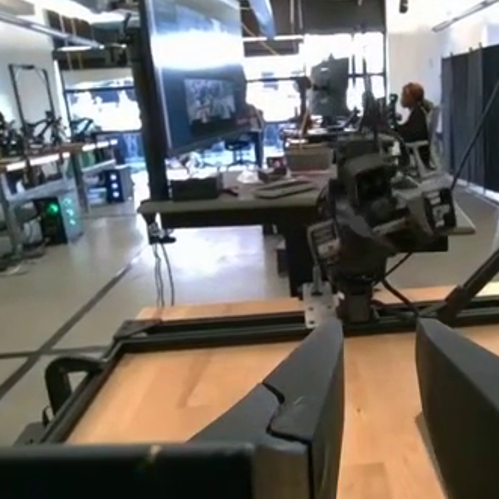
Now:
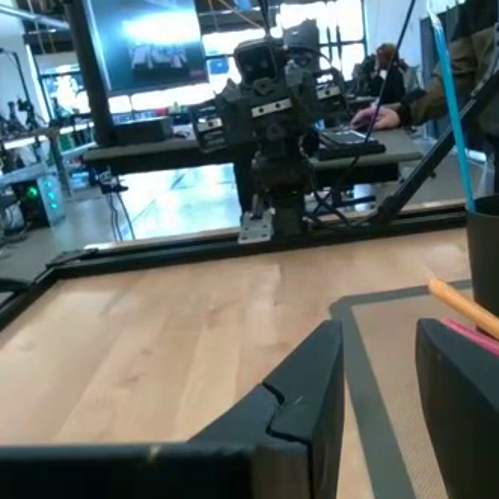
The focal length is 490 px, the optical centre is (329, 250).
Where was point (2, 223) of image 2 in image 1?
[20, 237]
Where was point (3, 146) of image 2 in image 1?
[29, 163]
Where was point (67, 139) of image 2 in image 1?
[88, 156]
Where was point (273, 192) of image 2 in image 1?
[343, 277]
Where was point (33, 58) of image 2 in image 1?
[60, 73]
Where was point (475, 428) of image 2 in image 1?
on the gripper
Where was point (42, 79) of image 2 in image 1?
[67, 93]
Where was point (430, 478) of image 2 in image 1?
out of view
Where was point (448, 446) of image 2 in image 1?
on the gripper
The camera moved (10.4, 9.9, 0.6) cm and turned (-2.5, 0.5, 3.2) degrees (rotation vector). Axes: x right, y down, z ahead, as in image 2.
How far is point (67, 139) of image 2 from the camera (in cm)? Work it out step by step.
Match in image 1: (88, 156)
Lens distortion: small
With the camera's turn undone = (88, 156) rotated by (2.5, -0.5, -3.2) degrees = (75, 147)
Shift in x = 75 - 67 = 8 px, too small to triangulate
Depth ≈ 531.5 cm
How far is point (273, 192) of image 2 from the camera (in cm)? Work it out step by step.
Match in image 1: (343, 277)
Lens distortion: small
With the camera's turn undone = (343, 277) rotated by (2.5, -0.5, -3.2) degrees = (340, 255)
Shift in x = 340 - 273 = 67 px
Pixels from centre = 340 - 329 = 11 px
Depth = (focal length × move right - pixels from centre × move ahead) / shift = (490 × 10.4 - 11 × 0.6) / 67 = (5096 - 6.6) / 67 = 5089.4 / 67 = 76.0 cm
